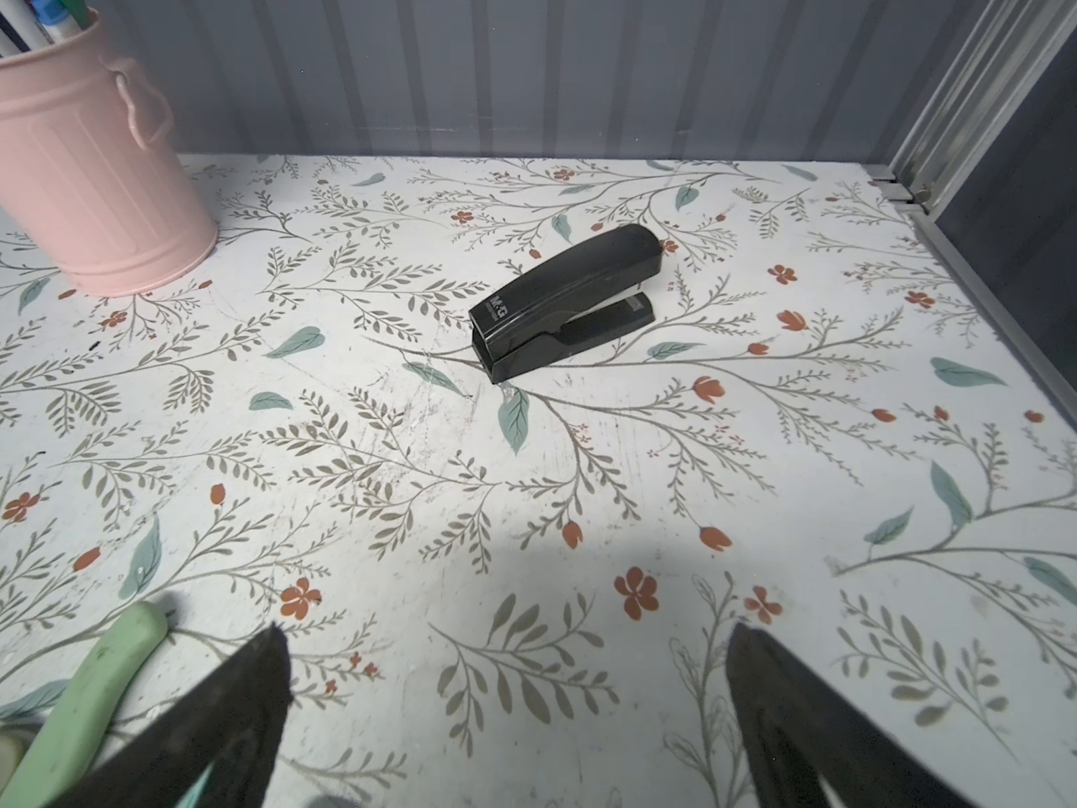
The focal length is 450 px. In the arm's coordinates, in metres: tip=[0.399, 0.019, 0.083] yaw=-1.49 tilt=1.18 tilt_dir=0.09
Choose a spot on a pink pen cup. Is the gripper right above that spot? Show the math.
Pink pen cup: pixel (57, 160)
Where the gripper would land: (520, 718)
Gap right in the picture: about -0.239 m
Gap up in the picture: about 0.208 m
Picture right, in the arm's axes = (cos(yaw), sin(yaw)) = (cos(-1.49), sin(-1.49)) = (0.081, -0.997)
Picture up, in the arm's axes = (-sin(yaw), cos(yaw)) = (0.997, 0.081)
Move = gap right * picture right + gap up * picture up = -0.239 * (0.081, -0.997) + 0.208 * (0.997, 0.081) = (0.188, 0.255) m
New position = tip + move = (0.399, 0.019) + (0.188, 0.255) = (0.587, 0.274) m
Distance to move = sqrt(0.188^2 + 0.255^2) = 0.317 m
Lined up (within 0.02 m)? 0.317 >= 0.02, so no
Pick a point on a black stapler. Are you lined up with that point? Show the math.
Black stapler: pixel (565, 300)
Where the gripper would land: (520, 718)
Gap right in the picture: about 0.020 m
Gap up in the picture: about 0.155 m
Picture right, in the arm's axes = (cos(yaw), sin(yaw)) = (cos(-1.49), sin(-1.49)) = (0.081, -0.997)
Picture up, in the arm's axes = (-sin(yaw), cos(yaw)) = (0.997, 0.081)
Move = gap right * picture right + gap up * picture up = 0.020 * (0.081, -0.997) + 0.155 * (0.997, 0.081) = (0.156, -0.007) m
New position = tip + move = (0.399, 0.019) + (0.156, -0.007) = (0.555, 0.012) m
Distance to move = sqrt(0.156^2 + (-0.007)^2) = 0.156 m
Lined up (within 0.02 m)? 0.156 >= 0.02, so no
